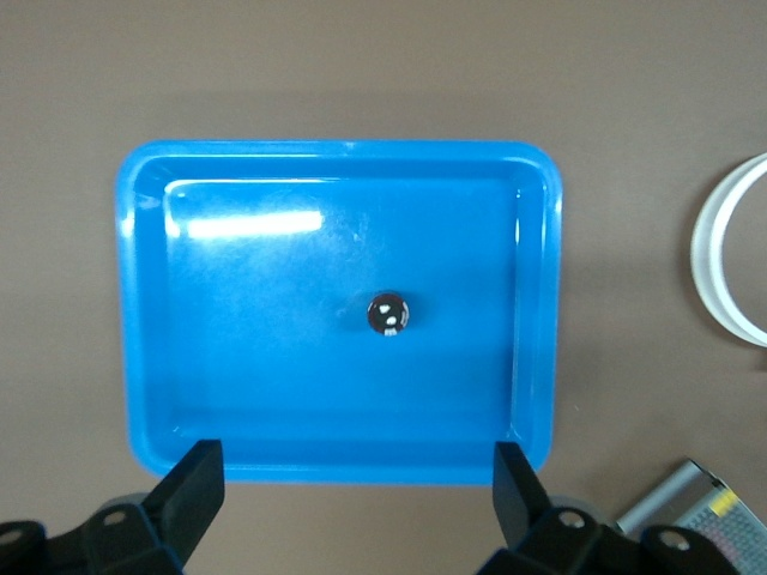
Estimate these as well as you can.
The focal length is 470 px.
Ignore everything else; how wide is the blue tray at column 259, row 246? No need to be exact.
33 centimetres

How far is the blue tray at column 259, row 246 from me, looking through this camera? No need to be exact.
38 centimetres

